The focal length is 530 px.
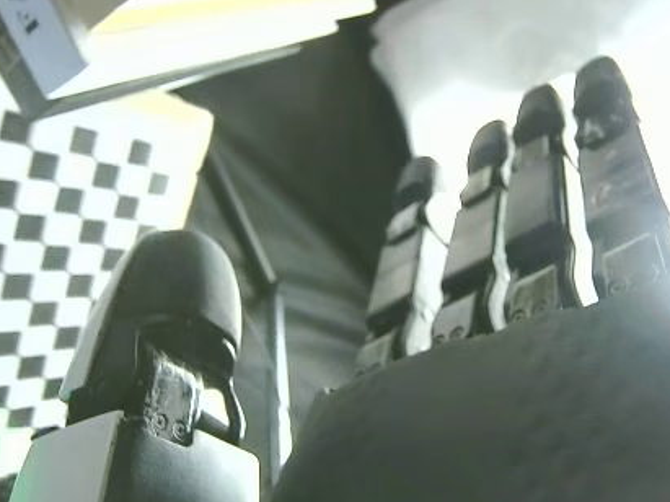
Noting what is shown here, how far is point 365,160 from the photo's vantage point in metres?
1.070

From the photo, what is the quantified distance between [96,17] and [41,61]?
0.033 meters

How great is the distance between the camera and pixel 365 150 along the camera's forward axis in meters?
1.062

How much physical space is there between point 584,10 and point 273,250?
2.103 feet

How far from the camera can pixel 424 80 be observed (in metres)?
0.861

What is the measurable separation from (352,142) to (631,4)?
56.2 cm

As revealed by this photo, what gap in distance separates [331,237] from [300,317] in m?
0.165

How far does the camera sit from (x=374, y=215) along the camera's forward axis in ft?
3.638

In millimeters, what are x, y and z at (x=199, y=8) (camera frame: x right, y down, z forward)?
(-52, -95, 223)

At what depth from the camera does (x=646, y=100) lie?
674mm

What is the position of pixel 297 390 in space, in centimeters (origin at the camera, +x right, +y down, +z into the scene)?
(-6.9, 26.6, 104.8)

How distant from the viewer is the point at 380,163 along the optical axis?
1062 mm

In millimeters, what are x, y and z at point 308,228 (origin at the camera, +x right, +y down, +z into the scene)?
(-48, -42, 1044)

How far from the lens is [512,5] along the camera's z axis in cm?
73.2

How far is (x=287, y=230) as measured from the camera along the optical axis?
3.363 feet

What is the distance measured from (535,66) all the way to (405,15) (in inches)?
8.92

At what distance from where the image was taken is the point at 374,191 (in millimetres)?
1089

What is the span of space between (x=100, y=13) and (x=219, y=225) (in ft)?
2.566
